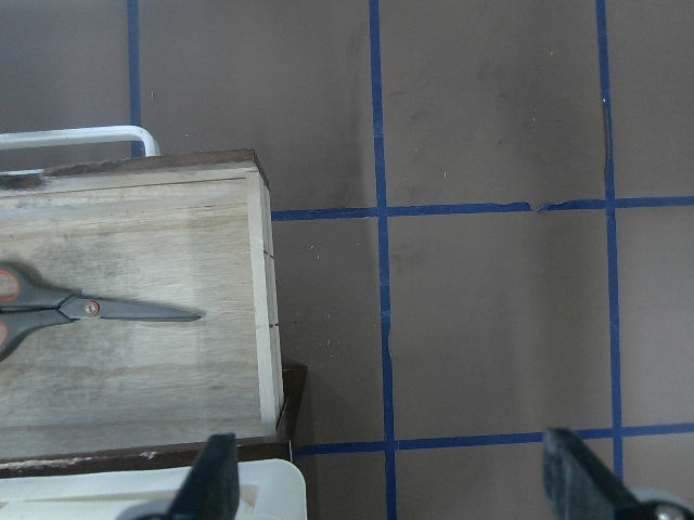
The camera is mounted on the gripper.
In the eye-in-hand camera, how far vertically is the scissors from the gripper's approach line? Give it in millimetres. Estimate: 3 mm up.
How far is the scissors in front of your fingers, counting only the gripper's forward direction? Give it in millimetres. Roughly 210 mm ahead of the tips.
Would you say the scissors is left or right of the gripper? It's left for the scissors.
